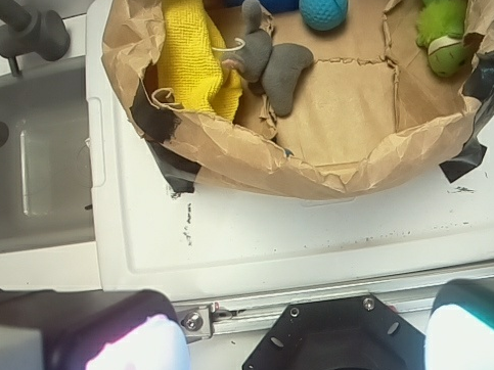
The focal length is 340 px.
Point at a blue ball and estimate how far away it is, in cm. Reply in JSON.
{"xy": [322, 3], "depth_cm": 26.8}
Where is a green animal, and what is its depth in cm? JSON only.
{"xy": [443, 26], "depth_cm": 26.6}
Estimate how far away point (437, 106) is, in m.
0.289
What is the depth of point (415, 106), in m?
0.290
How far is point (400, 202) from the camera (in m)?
0.287
